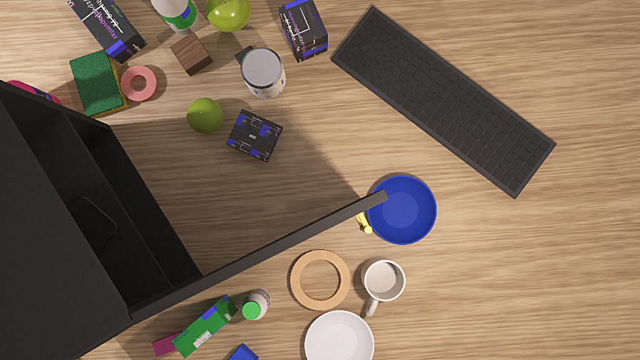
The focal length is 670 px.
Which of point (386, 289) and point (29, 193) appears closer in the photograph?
point (29, 193)

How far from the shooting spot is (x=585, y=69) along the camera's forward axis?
128.2cm

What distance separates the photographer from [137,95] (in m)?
1.264

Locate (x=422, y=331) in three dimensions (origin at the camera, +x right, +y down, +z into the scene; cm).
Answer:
(19.1, 28.2, 125.8)

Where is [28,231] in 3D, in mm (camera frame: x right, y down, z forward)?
(-339, 59, 785)

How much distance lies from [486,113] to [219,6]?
530 mm

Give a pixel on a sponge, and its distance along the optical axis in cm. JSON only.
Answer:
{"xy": [98, 84], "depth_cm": 125.2}

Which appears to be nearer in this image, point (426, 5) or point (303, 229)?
point (303, 229)

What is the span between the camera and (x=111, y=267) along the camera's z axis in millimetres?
1018

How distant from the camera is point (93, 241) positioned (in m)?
1.012

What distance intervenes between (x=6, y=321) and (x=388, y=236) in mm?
678

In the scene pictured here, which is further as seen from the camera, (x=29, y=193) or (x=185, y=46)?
(x=185, y=46)

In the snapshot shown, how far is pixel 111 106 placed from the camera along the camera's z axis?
1.249 m

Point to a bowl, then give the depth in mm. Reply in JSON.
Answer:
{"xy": [339, 338], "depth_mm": 1255}

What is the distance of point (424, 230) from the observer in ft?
4.074

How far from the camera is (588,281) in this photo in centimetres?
126.2

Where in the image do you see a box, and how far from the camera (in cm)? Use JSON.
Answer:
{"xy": [205, 326], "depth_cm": 109.4}

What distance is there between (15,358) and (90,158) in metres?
0.343

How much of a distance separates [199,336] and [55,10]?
2.251 ft

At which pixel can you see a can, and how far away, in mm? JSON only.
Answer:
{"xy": [263, 72], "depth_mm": 1173}

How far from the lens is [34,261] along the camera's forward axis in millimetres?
784
